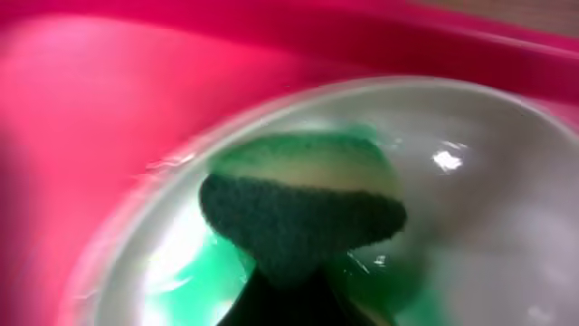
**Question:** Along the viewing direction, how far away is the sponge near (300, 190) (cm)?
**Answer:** Close to 8.5 centimeters.

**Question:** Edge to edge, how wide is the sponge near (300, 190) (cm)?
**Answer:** The sponge near (300, 190): about 5.5 centimeters.

